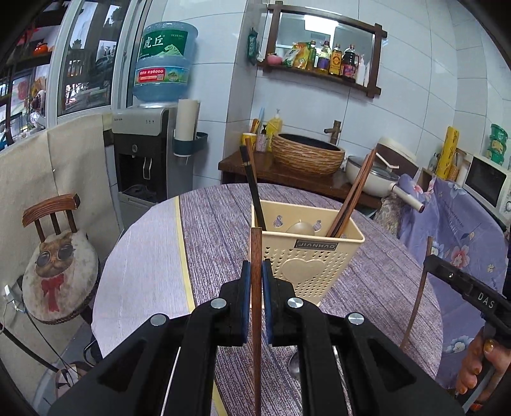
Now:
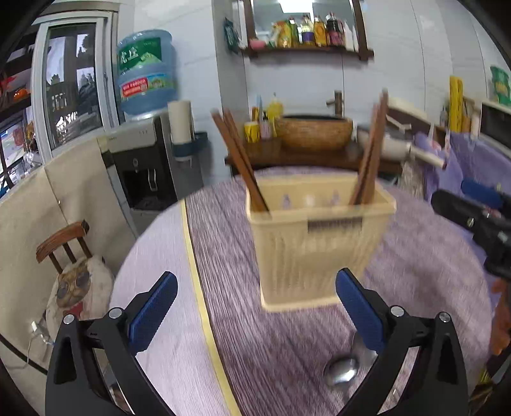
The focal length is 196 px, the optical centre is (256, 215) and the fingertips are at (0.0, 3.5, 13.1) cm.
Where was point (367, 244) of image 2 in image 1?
[336, 265]
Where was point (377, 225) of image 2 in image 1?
[348, 251]
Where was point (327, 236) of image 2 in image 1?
[308, 253]
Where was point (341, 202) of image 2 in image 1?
[322, 228]
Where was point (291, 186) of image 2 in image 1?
[284, 207]
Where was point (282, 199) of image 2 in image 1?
[276, 217]
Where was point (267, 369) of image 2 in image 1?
[243, 356]
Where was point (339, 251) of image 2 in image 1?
[314, 266]
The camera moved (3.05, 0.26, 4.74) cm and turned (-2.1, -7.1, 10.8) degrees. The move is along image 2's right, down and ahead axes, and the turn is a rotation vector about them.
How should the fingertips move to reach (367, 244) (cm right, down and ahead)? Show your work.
In image 1: (336, 265)
Lens distortion: too large to triangulate
Estimated depth: about 17.3 cm
Right of the camera: about 11.2 cm
Down from the camera: about 2.9 cm
Offset = (right, down, depth) - fingertips = (11.2, 2.9, 17.3) - (0.0, 3.5, 13.1) = (11.2, -0.6, 4.2) cm
Between the fingers? no
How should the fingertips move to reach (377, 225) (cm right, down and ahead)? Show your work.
In image 1: (348, 251)
Lens distortion: too large to triangulate
Estimated depth: about 15.8 cm
Right of the camera: about 11.4 cm
Down from the camera: about 0.9 cm
Offset = (right, down, depth) - fingertips = (11.4, 0.9, 15.8) - (0.0, 3.5, 13.1) = (11.4, -2.6, 2.7) cm
Between the fingers? no
